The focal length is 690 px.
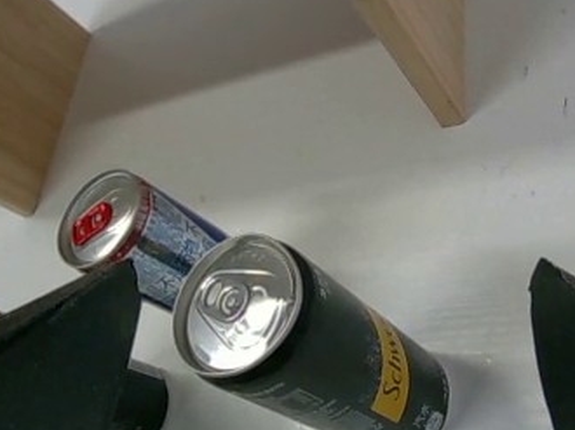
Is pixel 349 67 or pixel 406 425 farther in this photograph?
pixel 349 67

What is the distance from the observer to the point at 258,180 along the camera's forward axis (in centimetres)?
47.6

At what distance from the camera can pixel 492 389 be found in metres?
0.328

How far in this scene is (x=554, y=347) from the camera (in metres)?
0.126

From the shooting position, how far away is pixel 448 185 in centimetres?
38.9

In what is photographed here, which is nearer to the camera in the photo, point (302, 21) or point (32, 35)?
point (302, 21)

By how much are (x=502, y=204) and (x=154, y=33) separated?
0.385m

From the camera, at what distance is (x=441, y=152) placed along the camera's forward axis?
1.315 ft

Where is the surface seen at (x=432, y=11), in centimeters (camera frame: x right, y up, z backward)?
(8.2, 11.5, -37.8)

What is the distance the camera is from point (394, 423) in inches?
11.63

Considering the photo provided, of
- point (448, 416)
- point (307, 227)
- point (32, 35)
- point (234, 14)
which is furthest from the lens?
point (32, 35)

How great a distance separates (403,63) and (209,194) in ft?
0.623

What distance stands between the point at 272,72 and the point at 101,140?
0.173 meters

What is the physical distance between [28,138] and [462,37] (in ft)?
1.264

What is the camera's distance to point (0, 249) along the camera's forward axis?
0.611 metres

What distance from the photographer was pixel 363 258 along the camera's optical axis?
15.81 inches

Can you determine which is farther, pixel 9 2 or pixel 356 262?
pixel 9 2

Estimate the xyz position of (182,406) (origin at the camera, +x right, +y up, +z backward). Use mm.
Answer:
(-63, -117, -431)

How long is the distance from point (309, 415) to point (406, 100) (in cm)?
23.4

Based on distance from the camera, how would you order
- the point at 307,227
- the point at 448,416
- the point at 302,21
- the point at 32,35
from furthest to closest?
the point at 32,35, the point at 302,21, the point at 307,227, the point at 448,416

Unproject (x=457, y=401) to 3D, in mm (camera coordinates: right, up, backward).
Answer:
(84, -92, -335)

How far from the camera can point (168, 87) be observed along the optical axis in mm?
578

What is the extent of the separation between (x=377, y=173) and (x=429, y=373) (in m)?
0.145
